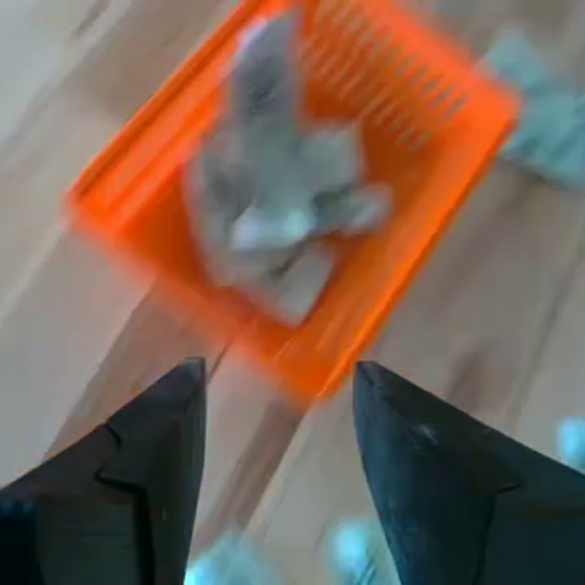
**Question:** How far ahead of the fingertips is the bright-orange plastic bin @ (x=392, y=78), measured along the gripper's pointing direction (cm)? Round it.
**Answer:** 16 cm

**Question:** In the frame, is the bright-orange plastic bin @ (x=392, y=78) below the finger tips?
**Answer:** no

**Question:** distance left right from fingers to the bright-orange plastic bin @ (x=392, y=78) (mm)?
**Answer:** right: 58 mm

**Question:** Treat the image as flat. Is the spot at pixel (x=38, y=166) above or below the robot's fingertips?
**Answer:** above

